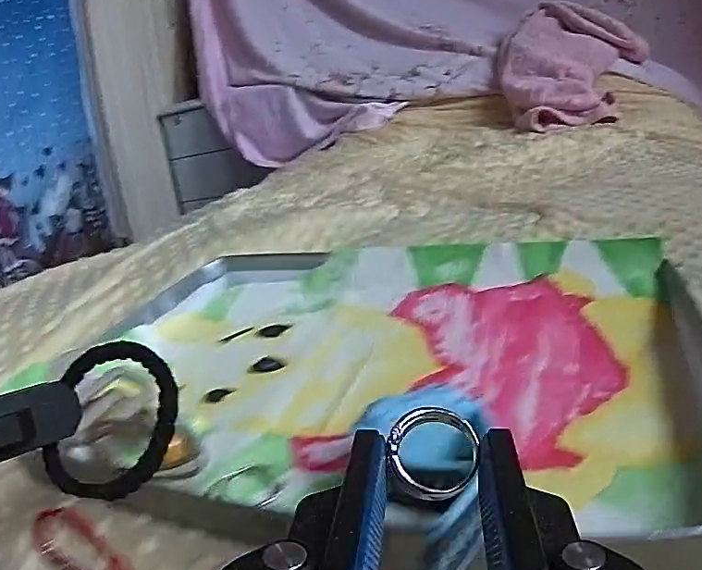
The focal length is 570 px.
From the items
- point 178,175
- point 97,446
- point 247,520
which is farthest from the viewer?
point 178,175

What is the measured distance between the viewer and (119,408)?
269 millimetres

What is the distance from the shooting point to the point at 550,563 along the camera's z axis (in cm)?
7.3

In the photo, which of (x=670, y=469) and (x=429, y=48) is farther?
(x=429, y=48)

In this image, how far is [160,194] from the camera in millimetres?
1531

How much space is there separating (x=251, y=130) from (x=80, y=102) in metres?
0.44

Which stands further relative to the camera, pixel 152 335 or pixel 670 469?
pixel 152 335

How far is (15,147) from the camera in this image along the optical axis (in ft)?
3.22

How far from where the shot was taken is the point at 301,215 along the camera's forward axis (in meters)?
0.59

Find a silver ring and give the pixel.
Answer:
(434, 452)

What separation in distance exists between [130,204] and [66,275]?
3.071 feet

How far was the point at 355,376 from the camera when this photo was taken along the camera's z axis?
1.063 feet

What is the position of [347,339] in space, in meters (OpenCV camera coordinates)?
(-0.003, 0.035, 0.364)

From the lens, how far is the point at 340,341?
36.2 cm

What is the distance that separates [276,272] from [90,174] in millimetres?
983

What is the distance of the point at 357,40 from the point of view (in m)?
1.41

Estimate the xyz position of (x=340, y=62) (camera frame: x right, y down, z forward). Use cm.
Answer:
(-3.6, -56.5, 137.4)

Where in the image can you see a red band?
[79, 543]

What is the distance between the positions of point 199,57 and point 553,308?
4.529 feet
